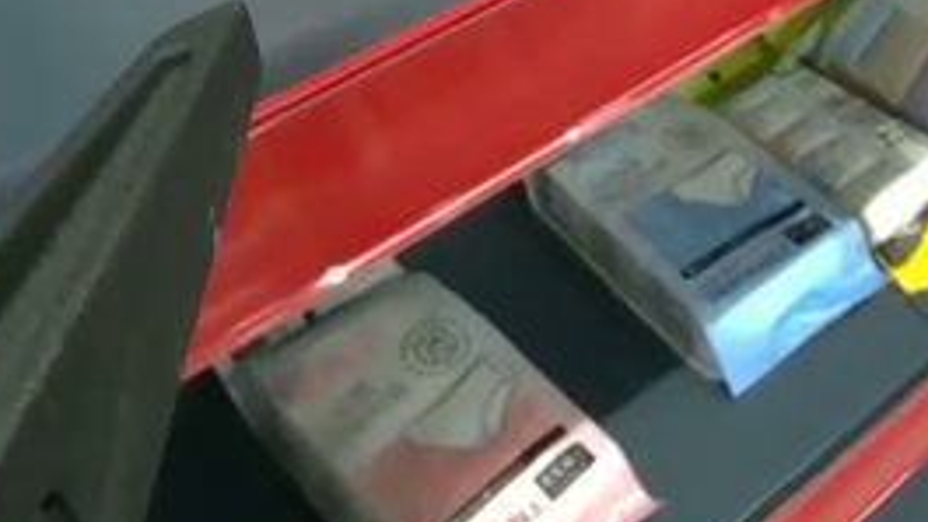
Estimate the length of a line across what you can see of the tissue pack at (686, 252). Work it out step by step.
True span ≈ 12.6 cm
Edges: (632, 307), (776, 163)
Span in pixels = √((776 - 632)² + (307 - 163)²) = 204 px
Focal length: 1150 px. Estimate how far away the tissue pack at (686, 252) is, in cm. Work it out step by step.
Distance = focal length × true span / span in pixels = 1150 × 12.6 / 204 = 71.0 cm
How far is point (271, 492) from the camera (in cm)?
63.0
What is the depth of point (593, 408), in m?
0.651
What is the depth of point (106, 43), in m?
0.230
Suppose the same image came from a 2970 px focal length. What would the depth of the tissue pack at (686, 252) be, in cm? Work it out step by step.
Distance = focal length × true span / span in pixels = 2970 × 12.6 / 204 = 183.4 cm
